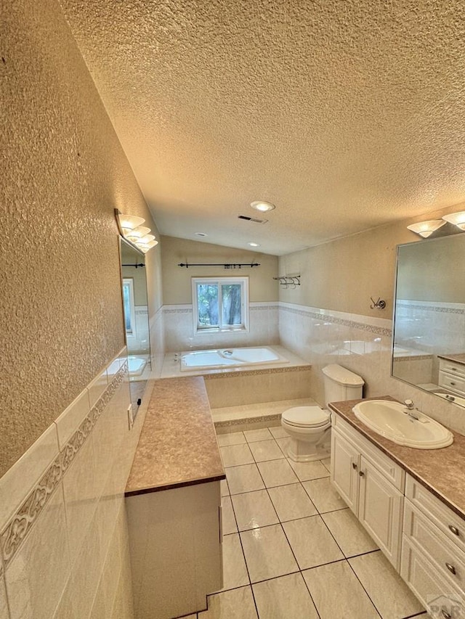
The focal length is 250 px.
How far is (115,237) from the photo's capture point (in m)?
1.20

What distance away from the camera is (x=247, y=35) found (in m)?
0.65

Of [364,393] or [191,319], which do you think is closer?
[364,393]

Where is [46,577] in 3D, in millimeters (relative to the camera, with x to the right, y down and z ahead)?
(-388, 558, 515)

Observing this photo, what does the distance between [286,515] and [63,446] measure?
1949mm

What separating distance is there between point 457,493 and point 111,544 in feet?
4.94

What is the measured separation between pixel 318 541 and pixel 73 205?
236cm

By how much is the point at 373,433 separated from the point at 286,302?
9.02 ft

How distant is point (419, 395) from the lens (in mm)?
1830

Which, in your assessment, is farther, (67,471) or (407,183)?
(407,183)

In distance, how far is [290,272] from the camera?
397 centimetres

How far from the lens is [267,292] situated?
14.7 feet

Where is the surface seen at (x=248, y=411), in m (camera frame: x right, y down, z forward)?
(0.21, 1.28, 3.11)

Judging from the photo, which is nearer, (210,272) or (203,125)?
(203,125)

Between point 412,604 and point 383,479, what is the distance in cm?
61

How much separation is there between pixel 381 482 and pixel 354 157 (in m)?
1.82

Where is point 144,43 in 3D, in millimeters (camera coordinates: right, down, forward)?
(-244, -742, 689)

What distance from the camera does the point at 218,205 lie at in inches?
82.1

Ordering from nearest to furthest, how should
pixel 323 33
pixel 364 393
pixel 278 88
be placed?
pixel 323 33
pixel 278 88
pixel 364 393

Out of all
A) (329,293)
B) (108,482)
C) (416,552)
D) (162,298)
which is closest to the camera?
(108,482)

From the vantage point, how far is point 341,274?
8.86ft

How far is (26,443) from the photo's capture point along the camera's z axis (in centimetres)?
47

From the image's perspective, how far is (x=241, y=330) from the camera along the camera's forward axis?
4.45 metres
